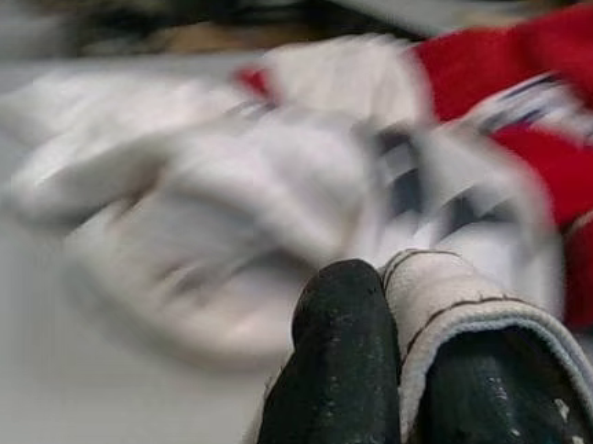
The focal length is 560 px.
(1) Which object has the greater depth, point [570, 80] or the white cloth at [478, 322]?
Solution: Point [570, 80]
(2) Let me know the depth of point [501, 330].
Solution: 6.4 centimetres
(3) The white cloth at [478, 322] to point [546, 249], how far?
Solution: 22.3 centimetres
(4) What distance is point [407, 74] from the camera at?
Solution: 53.2 centimetres
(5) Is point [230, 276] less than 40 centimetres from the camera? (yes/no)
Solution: Yes
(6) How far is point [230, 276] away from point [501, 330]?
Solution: 20.7 centimetres
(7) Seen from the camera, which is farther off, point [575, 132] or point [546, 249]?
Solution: Point [575, 132]
